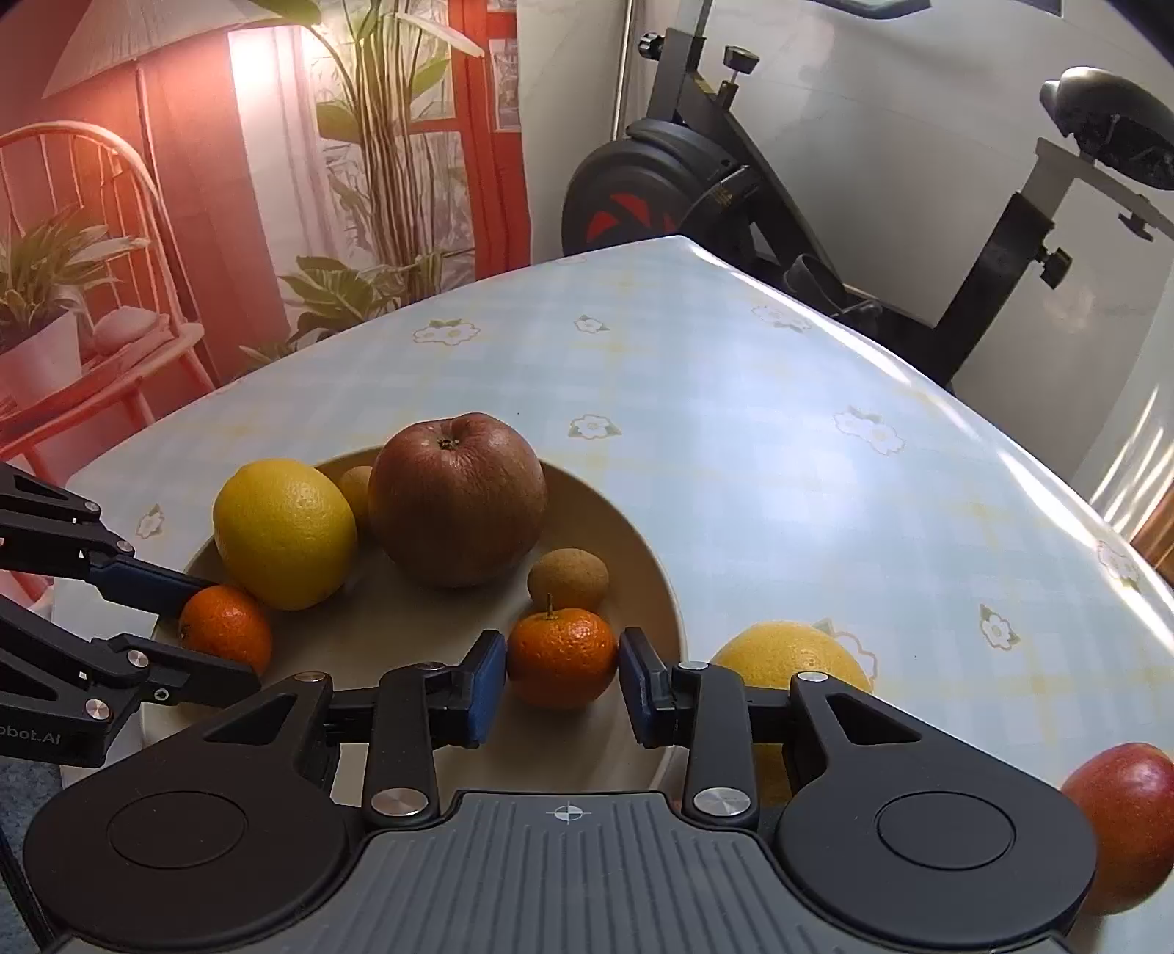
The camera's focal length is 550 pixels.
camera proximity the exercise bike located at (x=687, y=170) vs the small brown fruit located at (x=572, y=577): the small brown fruit
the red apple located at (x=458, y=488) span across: 6.5 cm
